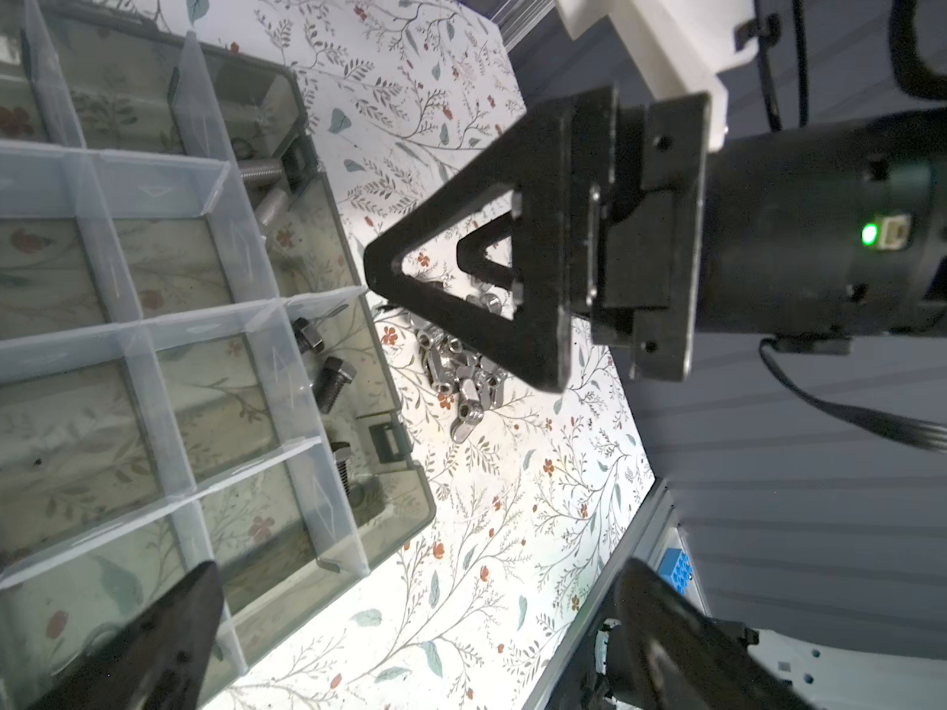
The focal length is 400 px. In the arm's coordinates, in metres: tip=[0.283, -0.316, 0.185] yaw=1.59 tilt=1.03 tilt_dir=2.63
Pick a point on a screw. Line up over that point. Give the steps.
Screw: at (338, 373)
Where the gripper would land: (212, 551)
Gap right in the image ≈ 0.055 m
Gap up in the image ≈ 0.101 m
Image right, in the arm's axes = (cos(yaw), sin(yaw)) = (cos(1.59), sin(1.59)) = (-0.019, 1.000)
Image up, in the arm's axes = (-sin(yaw), cos(yaw)) = (-1.000, -0.019)
Move = gap right * image right + gap up * image up = 0.055 * (-0.019, 1.000) + 0.101 * (-1.000, -0.019) = (-0.102, 0.053) m
Goal = tip + move = (0.283, -0.316) + (-0.102, 0.053) = (0.181, -0.263) m
Length of the move = sqrt((-0.102)^2 + 0.053^2) = 0.115 m
Lined up before moving (within 0.02 m)? 0.115 >= 0.02, so no
